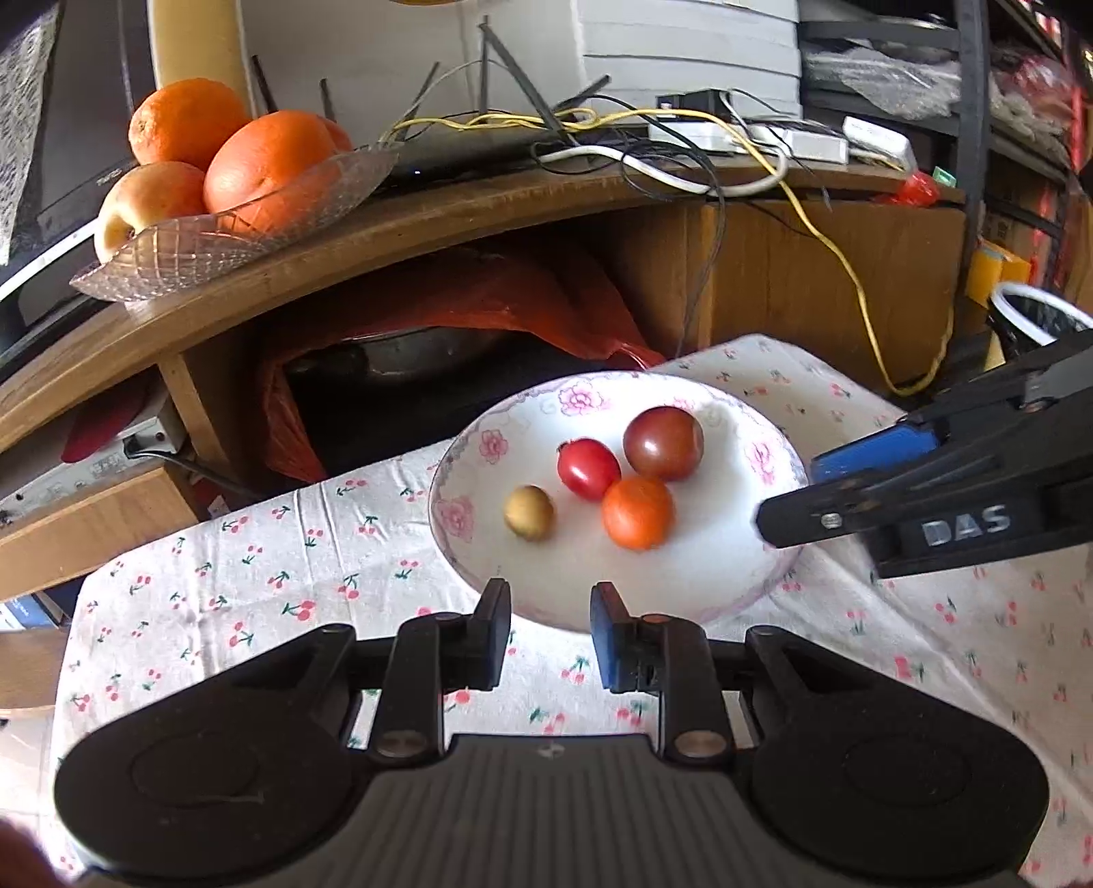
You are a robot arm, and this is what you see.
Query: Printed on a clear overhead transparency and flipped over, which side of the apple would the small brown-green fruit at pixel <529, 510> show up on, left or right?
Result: left
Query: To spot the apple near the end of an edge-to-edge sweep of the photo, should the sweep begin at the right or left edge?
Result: right
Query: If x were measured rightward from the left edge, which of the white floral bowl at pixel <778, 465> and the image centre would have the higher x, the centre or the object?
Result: the object
